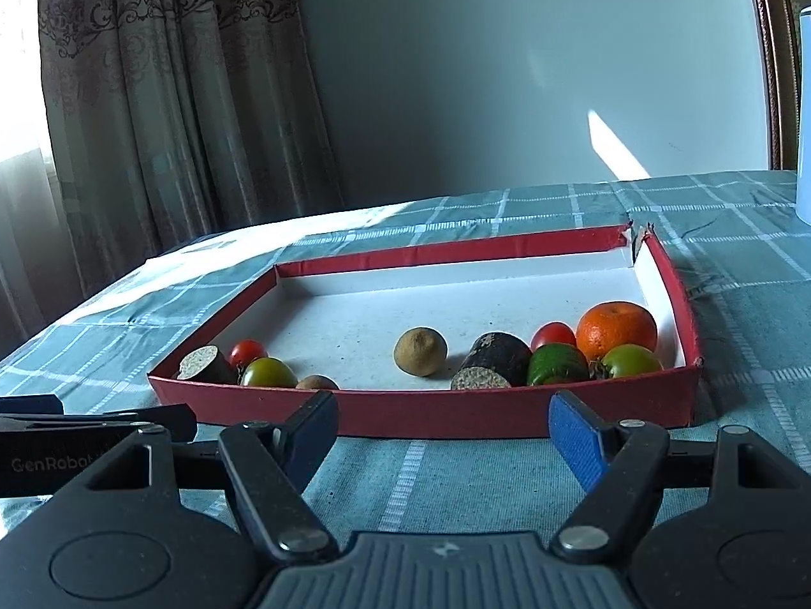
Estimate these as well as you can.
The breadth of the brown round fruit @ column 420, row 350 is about 3.0 cm.
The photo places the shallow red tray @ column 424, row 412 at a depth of 21.0 cm.
